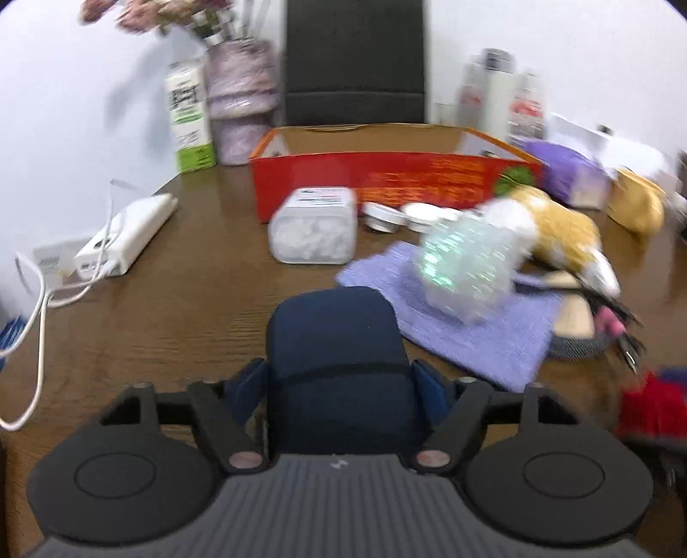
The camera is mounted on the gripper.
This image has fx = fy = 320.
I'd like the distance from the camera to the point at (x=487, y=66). Around 0.425 meters
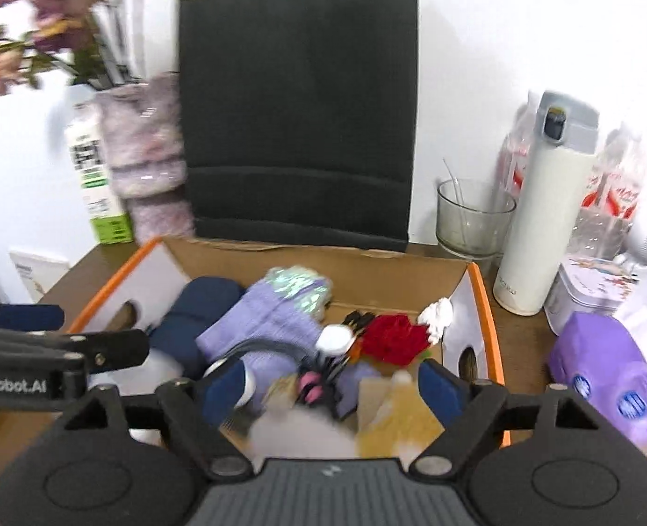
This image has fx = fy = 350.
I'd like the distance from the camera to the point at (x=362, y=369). Around 0.266 meters
